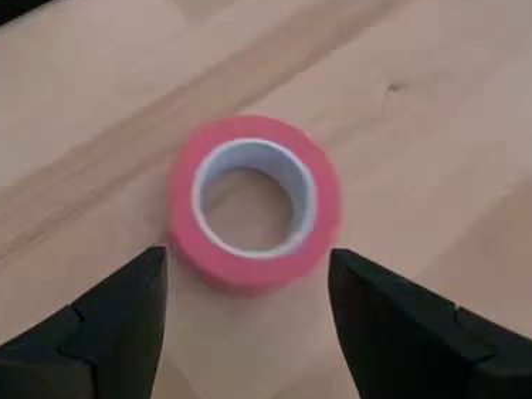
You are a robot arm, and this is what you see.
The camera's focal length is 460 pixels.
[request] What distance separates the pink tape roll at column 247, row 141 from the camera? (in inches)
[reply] 6.2 inches
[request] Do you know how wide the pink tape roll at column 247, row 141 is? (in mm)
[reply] 57 millimeters
